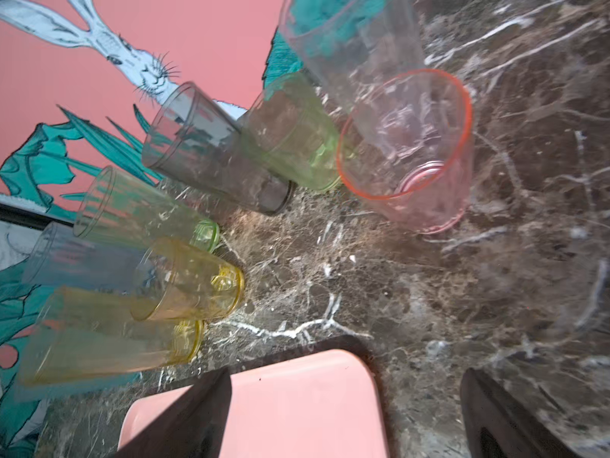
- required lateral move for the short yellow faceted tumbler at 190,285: left
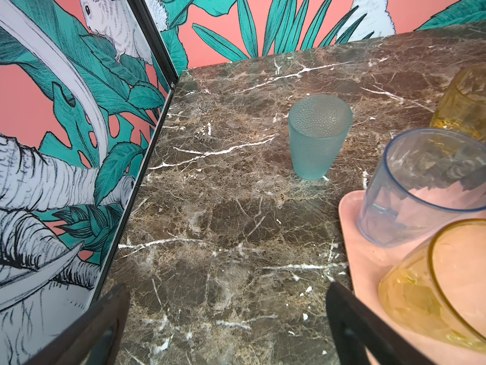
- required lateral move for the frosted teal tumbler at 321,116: right
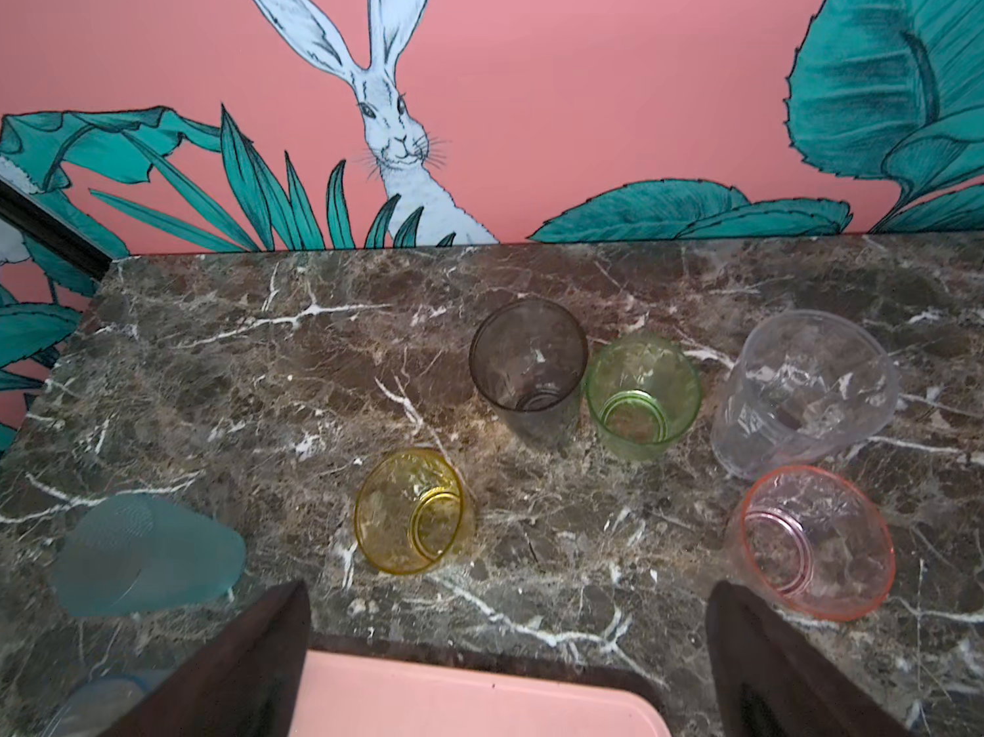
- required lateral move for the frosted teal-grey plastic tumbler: left
